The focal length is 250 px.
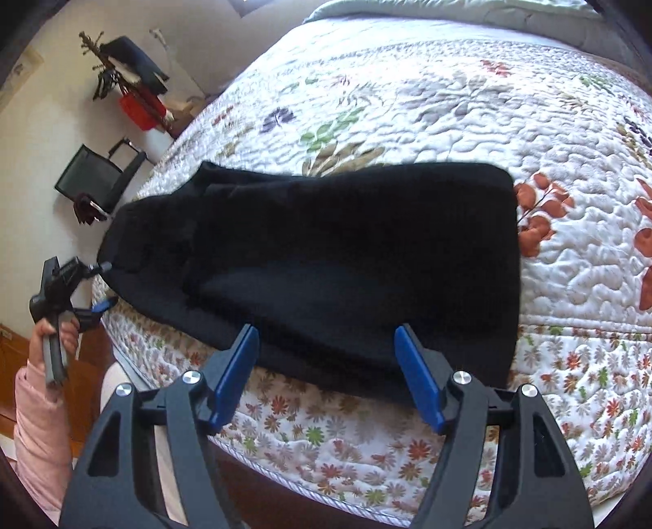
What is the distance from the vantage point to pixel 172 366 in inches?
7.93

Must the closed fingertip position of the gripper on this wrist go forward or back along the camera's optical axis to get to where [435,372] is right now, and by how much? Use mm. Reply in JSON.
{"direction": "back", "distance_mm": 52}

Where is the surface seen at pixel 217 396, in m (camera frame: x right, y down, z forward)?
(-0.036, 0.042, 0.068)

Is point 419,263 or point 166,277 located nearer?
point 419,263

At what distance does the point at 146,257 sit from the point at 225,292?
0.641 feet

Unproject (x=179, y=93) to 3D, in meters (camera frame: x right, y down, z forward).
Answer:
(-1.427, -1.671, 1.647)

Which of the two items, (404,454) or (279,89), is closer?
(404,454)

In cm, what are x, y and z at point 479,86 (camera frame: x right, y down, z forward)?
(19.4, -23.3, 21.4)

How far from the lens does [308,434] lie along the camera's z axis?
0.451ft

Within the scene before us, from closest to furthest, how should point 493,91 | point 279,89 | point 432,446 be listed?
1. point 432,446
2. point 493,91
3. point 279,89

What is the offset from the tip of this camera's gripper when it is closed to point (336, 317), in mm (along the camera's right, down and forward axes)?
(4, -6, 24)

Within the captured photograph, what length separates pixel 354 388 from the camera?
0.454ft

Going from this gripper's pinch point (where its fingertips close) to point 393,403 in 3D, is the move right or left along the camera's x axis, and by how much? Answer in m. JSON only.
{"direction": "right", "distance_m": 0.038}

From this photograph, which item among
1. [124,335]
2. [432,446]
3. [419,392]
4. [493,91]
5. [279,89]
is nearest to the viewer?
[419,392]

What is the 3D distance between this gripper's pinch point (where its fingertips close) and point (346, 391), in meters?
0.041

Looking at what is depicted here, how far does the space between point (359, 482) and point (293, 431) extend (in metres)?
0.057

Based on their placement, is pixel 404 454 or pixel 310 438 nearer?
pixel 404 454

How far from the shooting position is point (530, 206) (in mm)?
138

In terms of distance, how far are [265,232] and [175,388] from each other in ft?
0.481

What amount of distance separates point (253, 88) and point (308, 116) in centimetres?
39.5

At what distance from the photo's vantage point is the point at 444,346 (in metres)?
0.128

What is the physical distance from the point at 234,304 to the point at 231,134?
359 mm

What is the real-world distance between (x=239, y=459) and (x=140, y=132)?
7.565 feet

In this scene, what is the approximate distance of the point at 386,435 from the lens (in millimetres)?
123

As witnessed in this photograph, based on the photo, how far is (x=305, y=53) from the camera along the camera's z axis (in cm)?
60.5

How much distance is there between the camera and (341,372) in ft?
0.471

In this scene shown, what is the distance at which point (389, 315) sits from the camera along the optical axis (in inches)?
5.69
